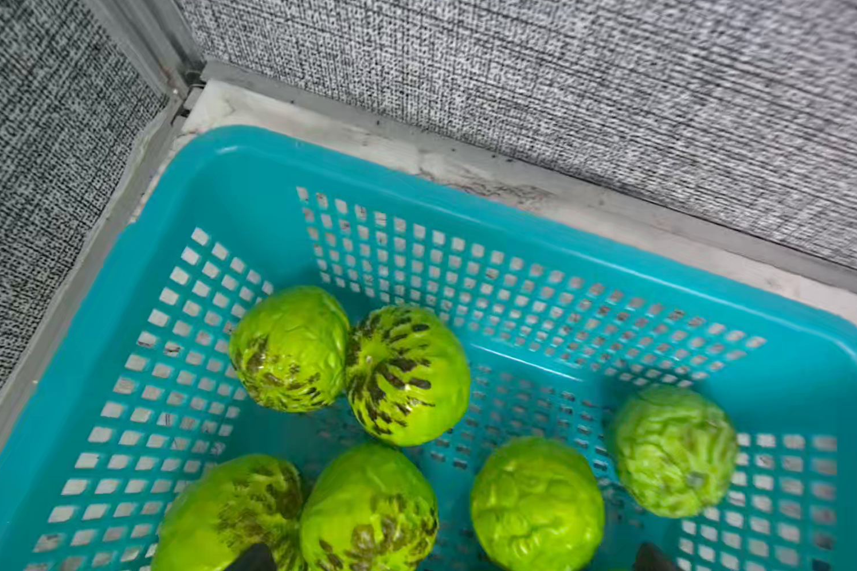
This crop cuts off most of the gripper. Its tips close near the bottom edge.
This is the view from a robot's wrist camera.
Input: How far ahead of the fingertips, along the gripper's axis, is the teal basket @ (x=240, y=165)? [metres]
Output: Around 0.141 m to go.
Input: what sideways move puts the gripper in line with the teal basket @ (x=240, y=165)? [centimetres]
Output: Should be 10.0 cm left.
